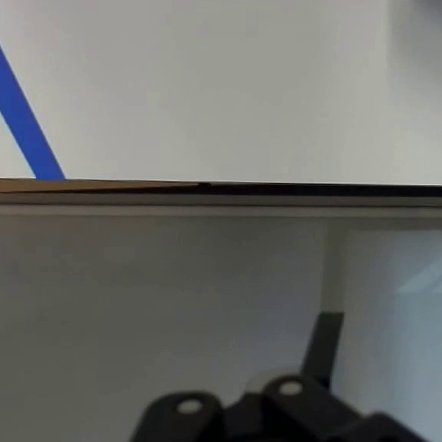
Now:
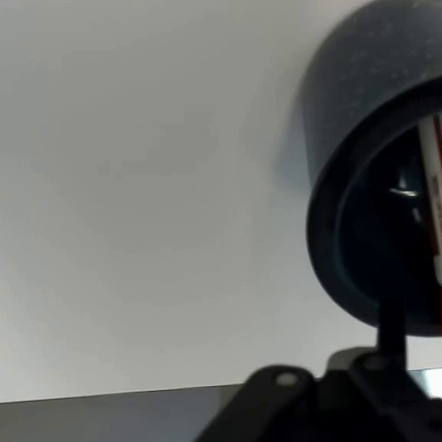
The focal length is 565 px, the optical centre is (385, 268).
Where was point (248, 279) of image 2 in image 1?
[387, 86]
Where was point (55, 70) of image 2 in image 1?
out of view
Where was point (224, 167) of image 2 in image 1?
out of view
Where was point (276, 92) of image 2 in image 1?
out of view
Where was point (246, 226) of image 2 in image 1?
[391, 37]
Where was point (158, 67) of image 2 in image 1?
out of view
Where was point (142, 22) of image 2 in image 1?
out of view
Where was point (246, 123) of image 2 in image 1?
out of view
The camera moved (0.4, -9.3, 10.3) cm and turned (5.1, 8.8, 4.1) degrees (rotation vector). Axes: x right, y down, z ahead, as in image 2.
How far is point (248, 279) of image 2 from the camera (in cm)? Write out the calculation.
Same point in image 1: (387, 86)
Lens distortion: small
Without the rotation = (387, 86) rotated by (-5.1, -8.8, -4.1) degrees = (289, 142)
Disparity in y = 142 - 279 = -137 px
Pixels from centre = 142 - 268 = -126 px
Depth = (focal length * move down - pixels from centre * move ahead) / disparity = (565 * (-9.3) - (-126) * 10.3) / (-137) = (-5254.5 - (-1297.8)) / (-137) = -3956.7 / (-137) = 28.9 cm
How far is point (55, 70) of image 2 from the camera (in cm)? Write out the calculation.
Same point in image 1: out of view, so can't triangulate
Depth ~ 20.6 cm
